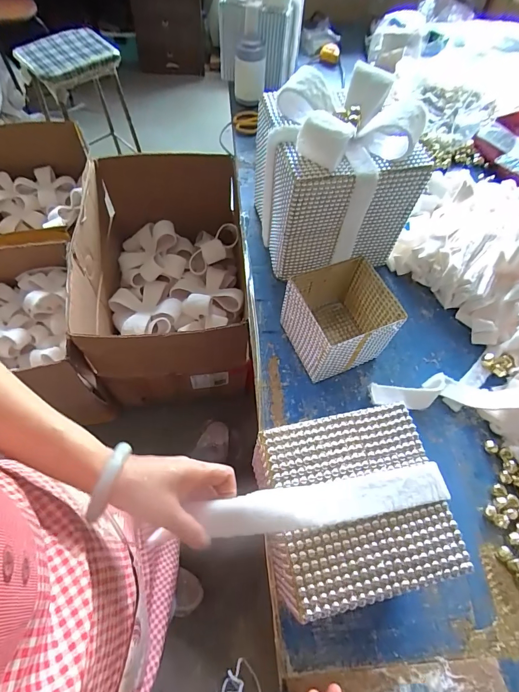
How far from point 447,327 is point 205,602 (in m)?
1.12

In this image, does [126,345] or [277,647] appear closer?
[277,647]

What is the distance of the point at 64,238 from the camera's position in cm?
120.9

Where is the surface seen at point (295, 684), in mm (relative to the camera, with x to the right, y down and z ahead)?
(50, 468, 511)

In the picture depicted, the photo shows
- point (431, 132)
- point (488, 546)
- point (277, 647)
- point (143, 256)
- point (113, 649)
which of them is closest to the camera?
point (113, 649)

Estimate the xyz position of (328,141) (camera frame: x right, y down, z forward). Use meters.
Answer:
(0.118, -0.348, 0.628)

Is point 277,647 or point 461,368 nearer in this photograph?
point 277,647

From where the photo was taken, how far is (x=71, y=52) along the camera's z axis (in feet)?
5.62

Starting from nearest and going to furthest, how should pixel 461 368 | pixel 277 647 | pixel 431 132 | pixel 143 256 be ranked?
pixel 277 647
pixel 461 368
pixel 431 132
pixel 143 256

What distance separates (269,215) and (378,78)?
0.35 meters

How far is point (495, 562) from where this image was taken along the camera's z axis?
0.61 meters

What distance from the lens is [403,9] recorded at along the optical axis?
1712 mm

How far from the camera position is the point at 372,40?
1.83 m

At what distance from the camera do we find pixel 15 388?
0.35 meters

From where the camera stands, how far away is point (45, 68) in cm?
162.6

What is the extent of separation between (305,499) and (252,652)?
40.02 inches

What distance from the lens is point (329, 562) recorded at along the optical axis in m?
0.40

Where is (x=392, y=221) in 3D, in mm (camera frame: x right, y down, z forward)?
(300, -281, 831)

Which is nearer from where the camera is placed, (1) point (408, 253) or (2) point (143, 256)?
(1) point (408, 253)

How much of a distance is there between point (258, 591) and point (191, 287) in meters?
1.09

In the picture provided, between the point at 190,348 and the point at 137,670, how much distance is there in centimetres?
67.1

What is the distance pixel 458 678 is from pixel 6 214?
2119 millimetres

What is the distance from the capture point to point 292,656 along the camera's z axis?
20.82 inches
